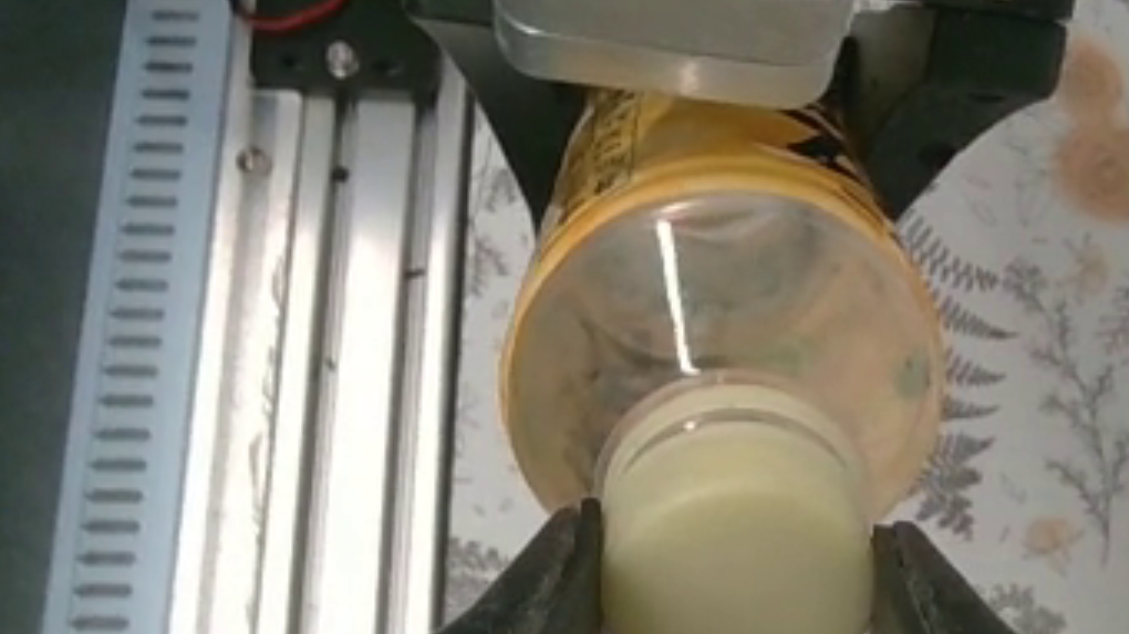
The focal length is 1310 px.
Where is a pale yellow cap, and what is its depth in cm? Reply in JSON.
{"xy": [728, 562], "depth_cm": 14.0}
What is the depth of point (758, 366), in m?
0.170
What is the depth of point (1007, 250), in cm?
51.7
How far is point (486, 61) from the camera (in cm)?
22.2
